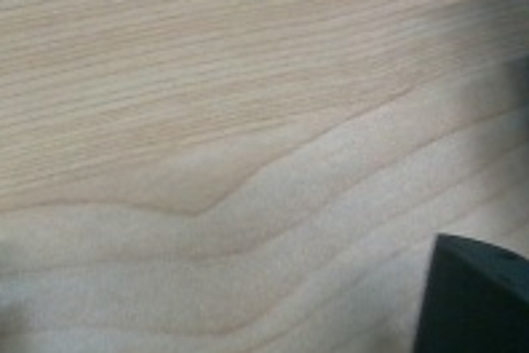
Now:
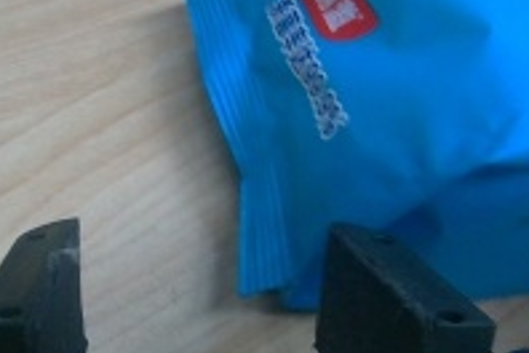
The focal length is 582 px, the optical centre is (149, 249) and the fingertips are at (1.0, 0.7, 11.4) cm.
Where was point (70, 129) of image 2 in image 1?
[355, 155]
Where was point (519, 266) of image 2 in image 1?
out of view
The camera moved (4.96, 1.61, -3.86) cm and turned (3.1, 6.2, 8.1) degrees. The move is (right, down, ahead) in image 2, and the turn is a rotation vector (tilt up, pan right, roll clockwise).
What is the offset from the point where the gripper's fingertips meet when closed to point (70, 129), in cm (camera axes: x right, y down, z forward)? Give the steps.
Same point in image 1: (355, 155)
Lens distortion: small
Without the rotation = (355, 155) rotated by (-3.1, -6.2, -8.1) degrees = (273, 167)
Shift in x = 273 − 70 = 203 px
Pixels from centre = 273 − 149 = 124 px
Depth = (focal length × move right − pixels from centre × move ahead) ÷ shift = (582 × 4.96 − 124 × (-3.86)) ÷ 203 = (2886.72 − (-478.64)) ÷ 203 = 3365.36 ÷ 203 = 16.6 cm
Right of the camera = (x − centre x) × depth ÷ focal length = (70 − 149) × 16.6 ÷ 582 = -2.3 cm
Down from the camera = (y − centre y) × depth ÷ focal length = (129 − 249) × 16.6 ÷ 582 = -3.4 cm
Offset = (right, down, depth) − fingertips = (-2.3, -3.4, 16.6) − (1.0, 0.7, 11.4) = (-3.3, -4.1, 5.2) cm
Is that point where the fingertips would close? no
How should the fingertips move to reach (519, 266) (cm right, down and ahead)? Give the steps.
Same point in image 1: out of view, so can't triangulate
Depth ≈ 11.7 cm
Right of the camera = (x − centre x) × depth ÷ focal length = (519 − 149) × 11.7 ÷ 582 = 7.4 cm
Down from the camera = (y − centre y) × depth ÷ focal length = (266 − 249) × 11.7 ÷ 582 = 0.3 cm
Offset = (right, down, depth) − fingertips = (7.4, 0.3, 11.7) − (1.0, 0.7, 11.4) = (6.4, -0.4, 0.3) cm
Is that point where the fingertips would close? no
